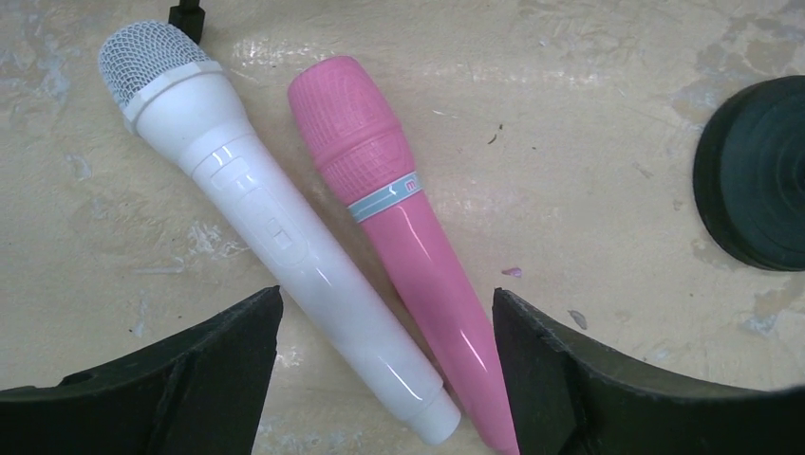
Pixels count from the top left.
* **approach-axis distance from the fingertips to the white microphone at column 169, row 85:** 2.8 inches
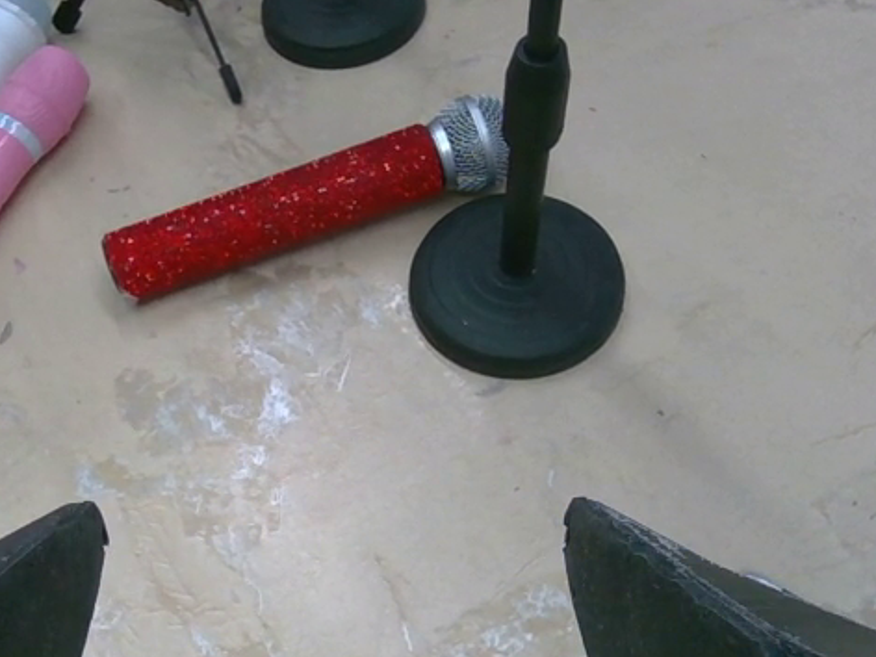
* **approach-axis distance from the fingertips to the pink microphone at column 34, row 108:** 15.2 inches
